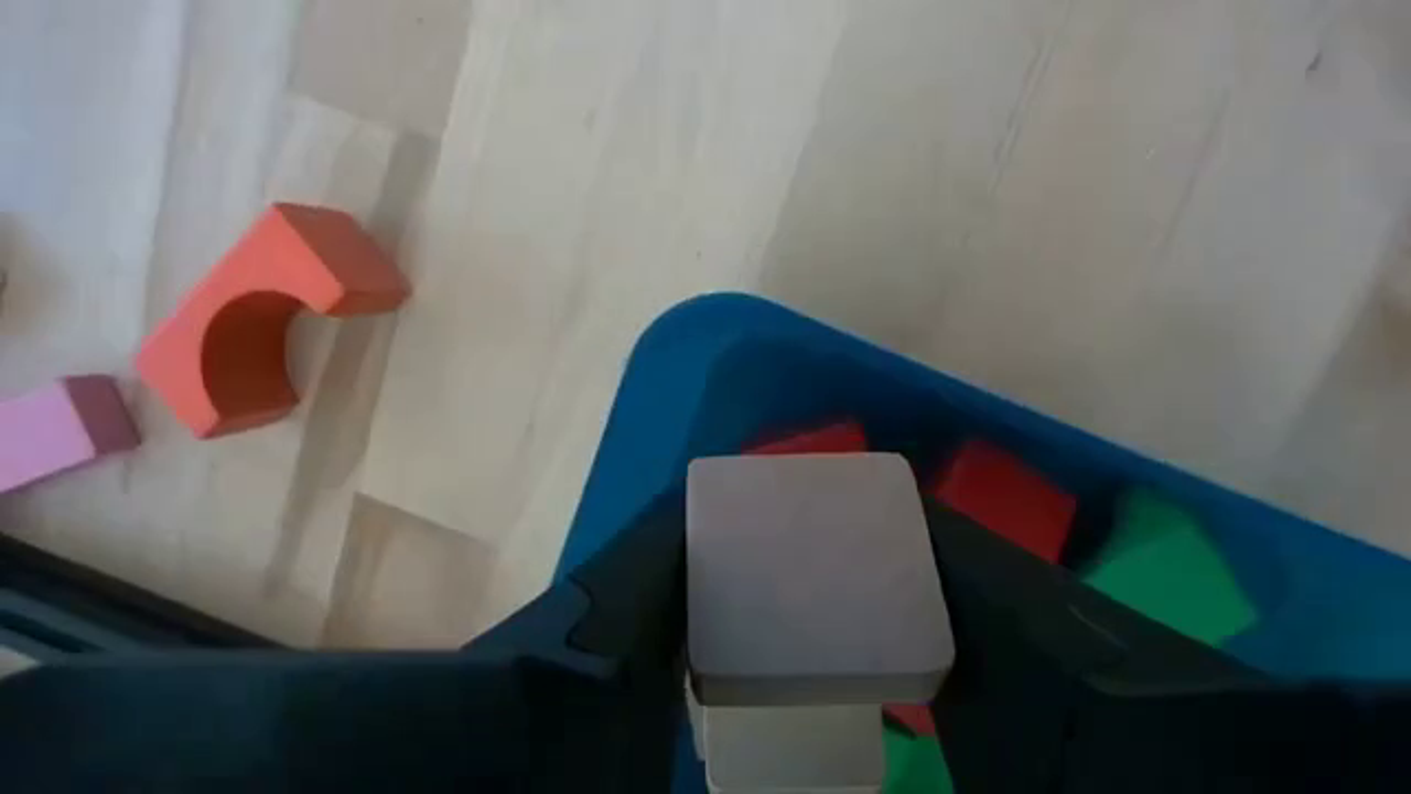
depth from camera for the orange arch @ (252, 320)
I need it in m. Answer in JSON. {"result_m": 0.193}
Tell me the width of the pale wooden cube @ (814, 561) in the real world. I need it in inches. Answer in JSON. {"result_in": 1.1}
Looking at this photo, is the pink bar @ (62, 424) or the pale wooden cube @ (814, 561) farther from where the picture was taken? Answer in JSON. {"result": "pink bar"}
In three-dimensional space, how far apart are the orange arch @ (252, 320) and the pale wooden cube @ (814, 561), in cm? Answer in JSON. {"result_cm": 18.0}
